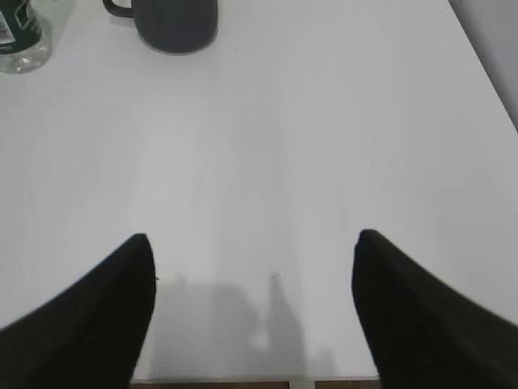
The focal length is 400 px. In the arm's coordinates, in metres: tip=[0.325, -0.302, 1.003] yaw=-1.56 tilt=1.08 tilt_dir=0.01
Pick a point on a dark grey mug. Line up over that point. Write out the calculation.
Dark grey mug: at (174, 23)
Where the gripper would land: (254, 380)
Offset right in the picture: about -0.074 m
Offset up in the picture: about 0.300 m
Picture right, in the arm's axes = (cos(yaw), sin(yaw)) = (cos(-1.56), sin(-1.56)) = (0.011, -1.000)
Picture up, in the arm's axes = (-sin(yaw), cos(yaw)) = (1.000, 0.011)
Move = offset right * picture right + offset up * picture up = -0.074 * (0.011, -1.000) + 0.300 * (1.000, 0.011) = (0.299, 0.077) m
Goal = tip + move = (0.325, -0.302) + (0.299, 0.077) = (0.624, -0.225) m
Length of the move = sqrt(0.299^2 + 0.077^2) = 0.309 m
Lined up before the move (within 0.02 m)? 0.309 >= 0.02, so no
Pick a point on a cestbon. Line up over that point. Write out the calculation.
Cestbon: at (19, 36)
Where the gripper would land: (254, 380)
Offset right in the picture: about -0.209 m
Offset up in the picture: about 0.272 m
Picture right, in the arm's axes = (cos(yaw), sin(yaw)) = (cos(-1.56), sin(-1.56)) = (0.011, -1.000)
Picture up, in the arm's axes = (-sin(yaw), cos(yaw)) = (1.000, 0.011)
Move = offset right * picture right + offset up * picture up = -0.209 * (0.011, -1.000) + 0.272 * (1.000, 0.011) = (0.270, 0.212) m
Goal = tip + move = (0.325, -0.302) + (0.270, 0.212) = (0.595, -0.090) m
Length of the move = sqrt(0.270^2 + 0.212^2) = 0.343 m
Lined up before the move (within 0.02 m)? 0.343 >= 0.02, so no
